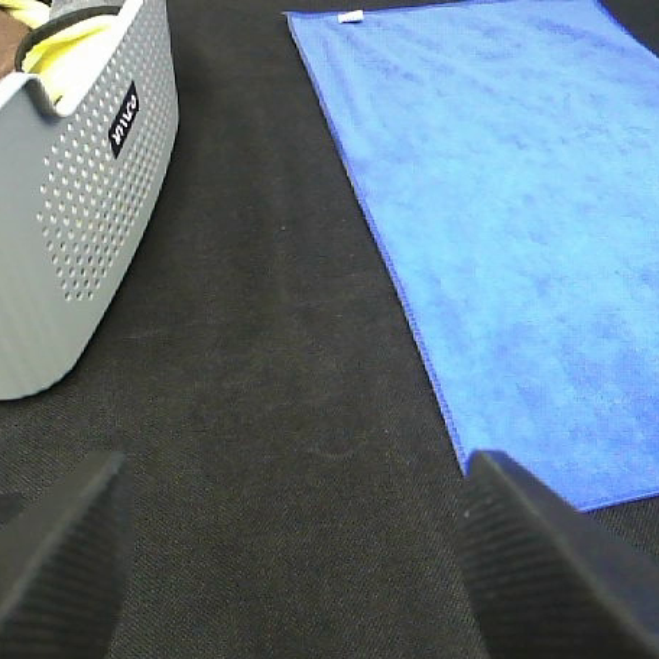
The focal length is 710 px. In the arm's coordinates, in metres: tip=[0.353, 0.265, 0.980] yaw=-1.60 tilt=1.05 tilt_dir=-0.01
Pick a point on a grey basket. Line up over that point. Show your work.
Grey basket: pixel (9, 246)
Where the gripper would land: below the image
Offset right in the image ≈ -0.138 m
Offset up in the image ≈ 0.195 m
Image right, in the arm's axes = (cos(yaw), sin(yaw)) = (cos(-1.60), sin(-1.60)) = (-0.029, -1.000)
Image up, in the arm's axes = (-sin(yaw), cos(yaw)) = (1.000, -0.029)
Move = offset right * image right + offset up * image up = -0.138 * (-0.029, -1.000) + 0.195 * (1.000, -0.029) = (0.199, 0.132) m
New position = tip + move = (0.353, 0.265) + (0.199, 0.132) = (0.552, 0.397) m
Distance to move = sqrt(0.199^2 + 0.132^2) = 0.239 m
Already lined up (within 0.02 m)? 0.239 >= 0.02, so no
